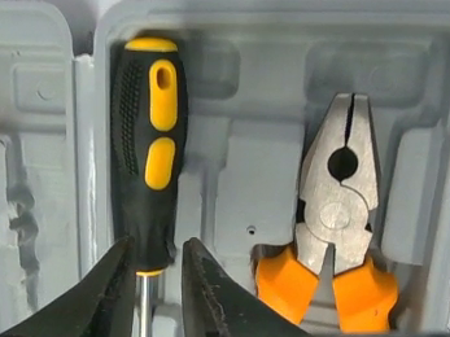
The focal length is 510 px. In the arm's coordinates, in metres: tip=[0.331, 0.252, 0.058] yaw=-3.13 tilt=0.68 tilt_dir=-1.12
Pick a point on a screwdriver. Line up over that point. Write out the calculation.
Screwdriver: at (148, 97)
Going straight down, the gripper lands at: (191, 212)
Error right in the image ≈ -0.012 m
Error up in the image ≈ 0.040 m
Image right, in the arm's axes = (cos(yaw), sin(yaw)) = (cos(-3.13), sin(-3.13)) = (-1.000, -0.012)
Image up, in the arm's axes = (-sin(yaw), cos(yaw)) = (0.012, -1.000)
Move = error right · image right + error up · image up = -0.012 · (-1.000, -0.012) + 0.040 · (0.012, -1.000) = (0.012, -0.040) m
New position = tip + move = (0.331, 0.252) + (0.012, -0.040) = (0.343, 0.212) m
Length of the move = √(0.012² + (-0.040)²) = 0.042 m
Already lined up (within 0.02 m)? 0.042 ≥ 0.02, so no
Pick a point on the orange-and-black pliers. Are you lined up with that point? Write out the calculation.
Orange-and-black pliers: at (339, 173)
Going straight down, the gripper lands at: (191, 212)
Error right in the image ≈ 0.049 m
Error up in the image ≈ 0.017 m
Image right, in the arm's axes = (cos(yaw), sin(yaw)) = (cos(-3.13), sin(-3.13)) = (-1.000, -0.012)
Image up, in the arm's axes = (-sin(yaw), cos(yaw)) = (0.012, -1.000)
Move = error right · image right + error up · image up = 0.049 · (-1.000, -0.012) + 0.017 · (0.012, -1.000) = (-0.049, -0.018) m
New position = tip + move = (0.331, 0.252) + (-0.049, -0.018) = (0.282, 0.234) m
Length of the move = √((-0.049)² + (-0.018)²) = 0.052 m
Lined up (within 0.02 m)? 0.052 ≥ 0.02, so no
